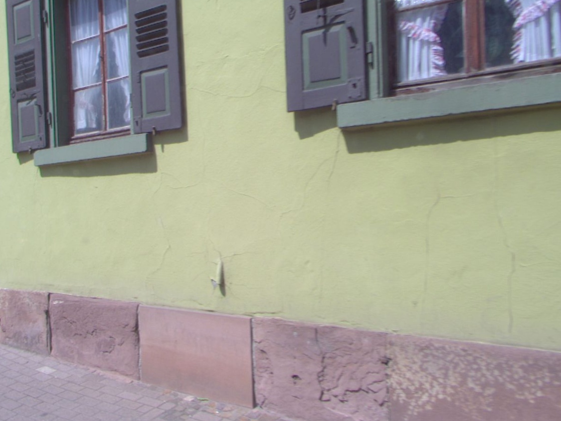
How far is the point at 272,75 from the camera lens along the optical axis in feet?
10.2

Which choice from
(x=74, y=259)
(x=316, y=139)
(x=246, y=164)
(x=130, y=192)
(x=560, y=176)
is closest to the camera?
(x=560, y=176)

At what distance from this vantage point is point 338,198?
2.94 meters

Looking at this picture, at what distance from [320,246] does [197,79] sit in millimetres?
1424

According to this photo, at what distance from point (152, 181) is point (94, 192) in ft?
2.12

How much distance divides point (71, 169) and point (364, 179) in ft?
8.48

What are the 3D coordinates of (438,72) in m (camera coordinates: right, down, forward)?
(0.88, -0.75, 2.86)

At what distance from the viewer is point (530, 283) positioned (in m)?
2.48

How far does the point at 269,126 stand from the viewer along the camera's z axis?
3126 millimetres

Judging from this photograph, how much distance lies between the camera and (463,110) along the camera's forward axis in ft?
8.28

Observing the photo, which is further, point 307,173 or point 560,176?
point 307,173

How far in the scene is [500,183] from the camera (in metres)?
2.55

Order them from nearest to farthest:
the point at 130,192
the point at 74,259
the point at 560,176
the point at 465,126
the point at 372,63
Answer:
the point at 560,176, the point at 465,126, the point at 372,63, the point at 130,192, the point at 74,259

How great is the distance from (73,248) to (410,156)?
9.47 ft

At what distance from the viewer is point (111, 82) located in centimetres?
405

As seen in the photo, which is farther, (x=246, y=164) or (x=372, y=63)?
(x=246, y=164)

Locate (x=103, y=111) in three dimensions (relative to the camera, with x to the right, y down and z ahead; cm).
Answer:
(-174, -94, 467)

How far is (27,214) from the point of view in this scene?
14.3 ft

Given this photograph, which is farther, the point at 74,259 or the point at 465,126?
the point at 74,259

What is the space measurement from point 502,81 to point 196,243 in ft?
6.93

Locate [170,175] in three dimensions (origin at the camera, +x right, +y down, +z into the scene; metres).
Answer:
(-0.82, -0.24, 3.55)

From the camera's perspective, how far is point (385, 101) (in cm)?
274

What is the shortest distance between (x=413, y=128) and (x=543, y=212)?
2.40 feet
